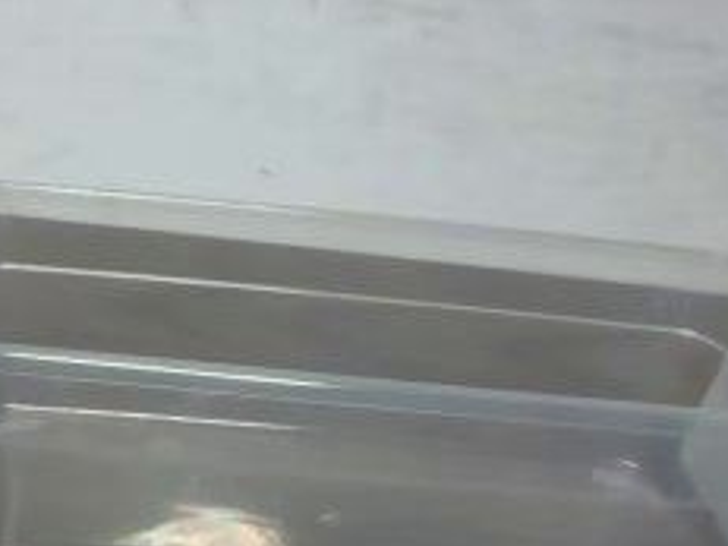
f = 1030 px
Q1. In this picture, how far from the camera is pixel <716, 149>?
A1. 63.2 cm

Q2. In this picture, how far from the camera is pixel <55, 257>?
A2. 38.6 cm

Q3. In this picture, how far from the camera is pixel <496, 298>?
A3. 42.3 cm

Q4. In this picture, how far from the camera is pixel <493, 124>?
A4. 61.1 cm

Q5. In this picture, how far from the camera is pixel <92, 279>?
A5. 39.1 cm

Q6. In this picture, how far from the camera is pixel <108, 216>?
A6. 38.6 cm

